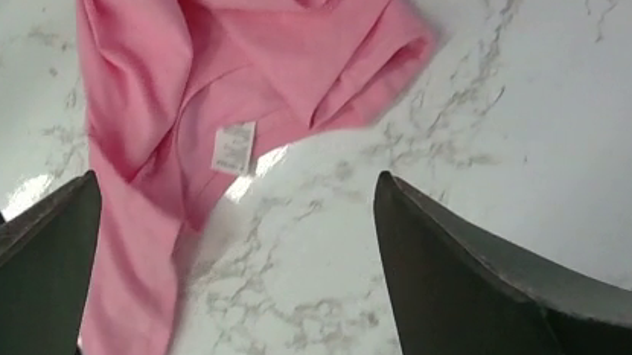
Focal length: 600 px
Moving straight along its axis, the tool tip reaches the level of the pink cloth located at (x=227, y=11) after 24.7 centimetres.
